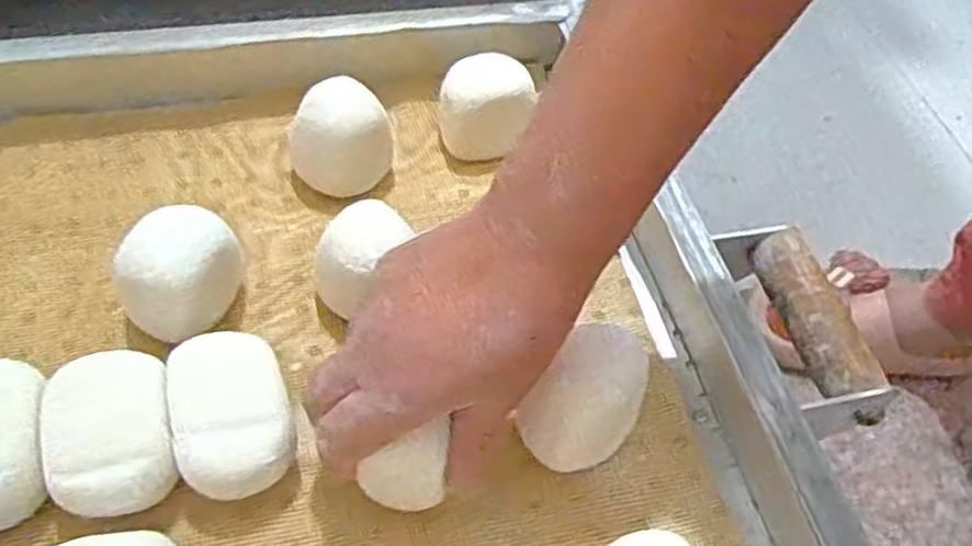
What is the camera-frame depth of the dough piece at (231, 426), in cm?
38.2
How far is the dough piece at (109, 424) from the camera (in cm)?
37.3
